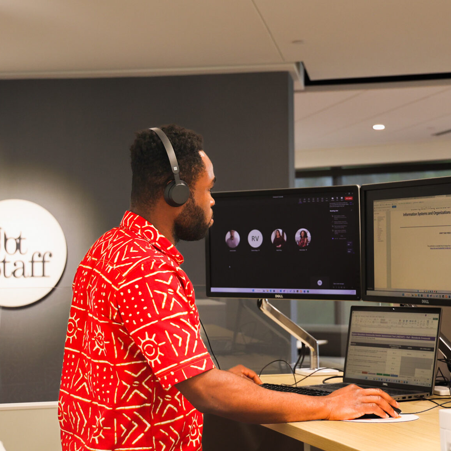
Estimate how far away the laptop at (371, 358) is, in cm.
159.5
